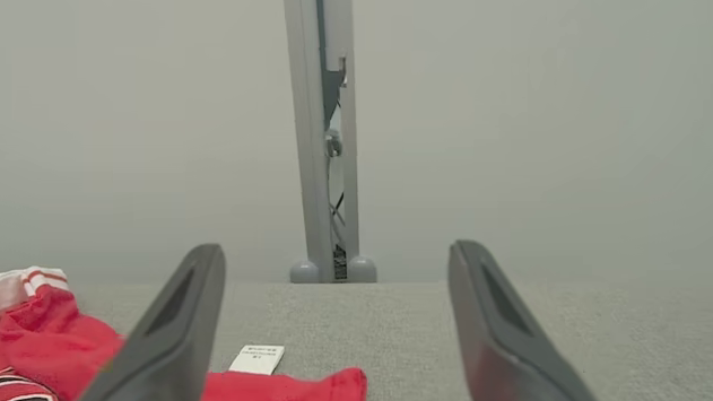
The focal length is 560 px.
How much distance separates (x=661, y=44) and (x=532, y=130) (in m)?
0.160

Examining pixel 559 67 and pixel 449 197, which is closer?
pixel 559 67

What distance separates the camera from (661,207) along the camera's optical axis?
69.0cm

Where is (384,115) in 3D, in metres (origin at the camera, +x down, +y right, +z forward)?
(-0.101, 0.032, 0.672)

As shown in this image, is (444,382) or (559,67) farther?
(559,67)

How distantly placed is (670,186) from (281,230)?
476 mm

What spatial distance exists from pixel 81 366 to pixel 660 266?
68.4cm

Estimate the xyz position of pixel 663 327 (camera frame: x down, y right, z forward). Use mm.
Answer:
(84, 201, 373)

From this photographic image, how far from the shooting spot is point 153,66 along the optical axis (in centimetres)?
64.3

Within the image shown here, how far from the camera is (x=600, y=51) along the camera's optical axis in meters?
0.631

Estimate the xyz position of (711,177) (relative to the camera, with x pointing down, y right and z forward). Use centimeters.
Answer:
(-2.6, 41.7, 67.4)

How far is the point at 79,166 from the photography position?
68.4 centimetres

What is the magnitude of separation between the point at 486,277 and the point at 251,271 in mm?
667

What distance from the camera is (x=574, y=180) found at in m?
0.686

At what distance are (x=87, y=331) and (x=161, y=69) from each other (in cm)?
37.8

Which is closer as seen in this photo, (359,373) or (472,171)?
(359,373)

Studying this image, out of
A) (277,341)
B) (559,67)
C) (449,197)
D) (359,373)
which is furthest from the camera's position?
(449,197)

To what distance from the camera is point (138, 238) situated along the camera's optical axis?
720 millimetres

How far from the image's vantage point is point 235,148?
678 mm

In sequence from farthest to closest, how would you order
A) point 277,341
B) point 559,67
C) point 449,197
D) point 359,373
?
point 449,197 → point 559,67 → point 277,341 → point 359,373

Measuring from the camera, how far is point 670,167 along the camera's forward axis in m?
0.672

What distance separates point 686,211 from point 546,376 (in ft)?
2.364

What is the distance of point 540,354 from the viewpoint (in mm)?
78
